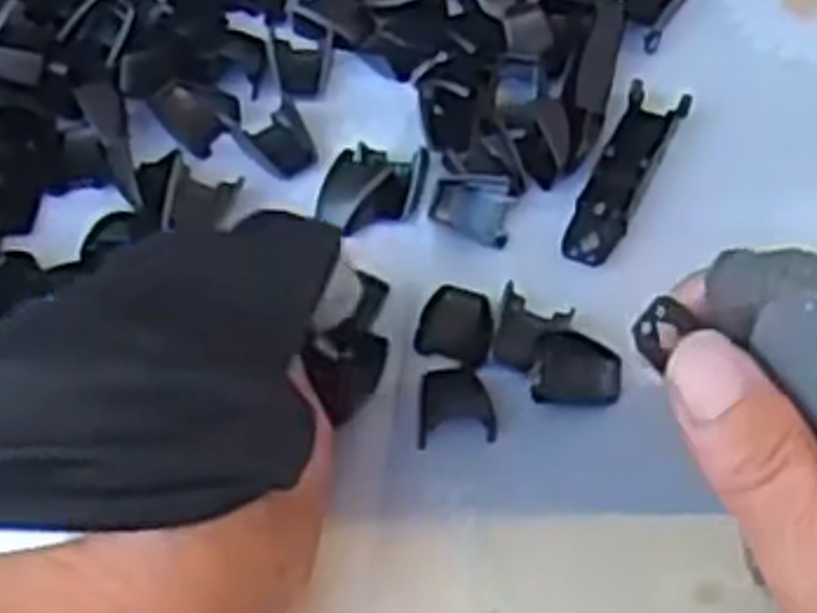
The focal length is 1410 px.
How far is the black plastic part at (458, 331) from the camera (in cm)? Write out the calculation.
Edges: (419, 316), (492, 334)
Actual size ≈ 2.0 cm
Size in pixels = √((492 − 419)² + (334 − 316)²) = 75 px
Depth = focal length × actual size ÷ size in pixels = 1410 × 2.0 ÷ 75 = 37.6 cm
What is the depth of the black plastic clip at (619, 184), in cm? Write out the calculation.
Edges: (683, 93), (602, 264)
Actual size ≈ 5.4 cm
Size in pixels = √((683 − 602)² + (264 − 93)²) = 189 px
Depth = focal length × actual size ÷ size in pixels = 1410 × 5.4 ÷ 189 = 40.3 cm
